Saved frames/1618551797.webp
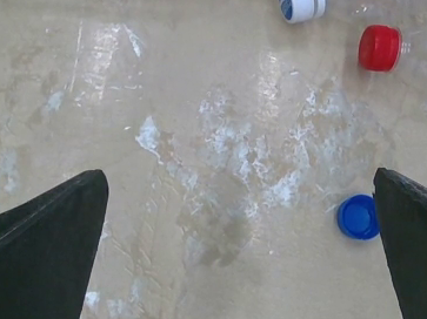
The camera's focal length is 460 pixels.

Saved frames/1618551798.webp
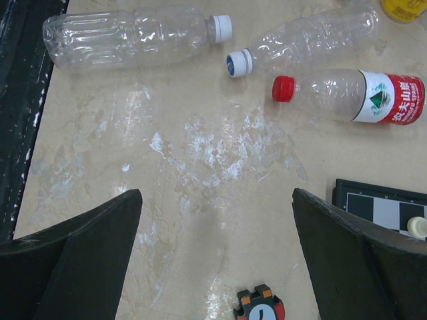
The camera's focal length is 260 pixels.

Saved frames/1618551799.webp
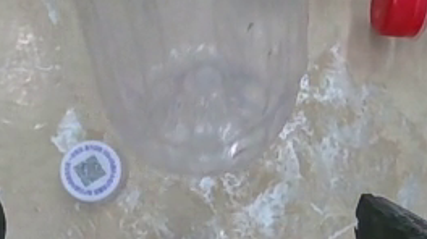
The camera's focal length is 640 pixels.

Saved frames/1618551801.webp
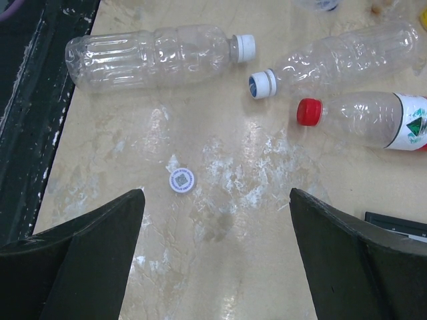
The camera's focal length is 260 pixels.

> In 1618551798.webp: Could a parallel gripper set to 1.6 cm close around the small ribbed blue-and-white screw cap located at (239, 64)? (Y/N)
N
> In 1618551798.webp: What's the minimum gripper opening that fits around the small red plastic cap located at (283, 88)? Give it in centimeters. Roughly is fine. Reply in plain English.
The small red plastic cap located at (283, 88) is roughly 3 cm across.
